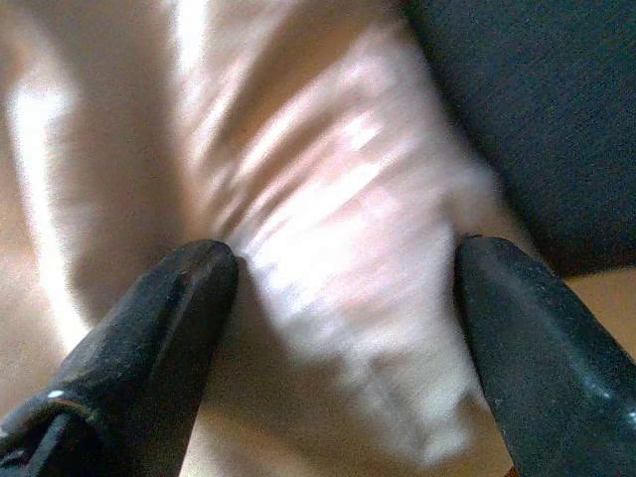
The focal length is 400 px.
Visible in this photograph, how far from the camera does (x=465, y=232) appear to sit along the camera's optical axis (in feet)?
0.30

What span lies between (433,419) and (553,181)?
0.213 ft

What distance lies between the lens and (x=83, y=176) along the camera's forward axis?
0.286 feet

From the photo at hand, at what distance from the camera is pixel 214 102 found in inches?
3.68

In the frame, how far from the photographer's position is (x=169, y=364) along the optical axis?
64mm

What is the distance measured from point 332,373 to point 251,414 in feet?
0.07

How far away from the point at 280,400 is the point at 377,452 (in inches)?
0.93

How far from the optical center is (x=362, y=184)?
0.09m

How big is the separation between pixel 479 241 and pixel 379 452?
0.165 ft

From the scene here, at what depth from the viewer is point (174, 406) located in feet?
0.22

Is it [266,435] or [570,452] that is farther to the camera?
[266,435]

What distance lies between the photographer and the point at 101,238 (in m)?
0.09

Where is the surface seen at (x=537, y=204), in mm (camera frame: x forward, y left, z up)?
(101, -56, 7)

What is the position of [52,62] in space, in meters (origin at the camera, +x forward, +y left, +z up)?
(0.086, 0.058, 0.037)

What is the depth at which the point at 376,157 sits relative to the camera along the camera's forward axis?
0.09 meters

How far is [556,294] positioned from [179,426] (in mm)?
69

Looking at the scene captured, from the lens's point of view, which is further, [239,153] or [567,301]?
[239,153]

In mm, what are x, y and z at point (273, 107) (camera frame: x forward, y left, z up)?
(93, 10, 29)

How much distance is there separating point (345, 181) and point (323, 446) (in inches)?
2.35

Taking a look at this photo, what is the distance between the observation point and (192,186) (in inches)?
3.83

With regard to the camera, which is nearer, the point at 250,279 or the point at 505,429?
the point at 505,429
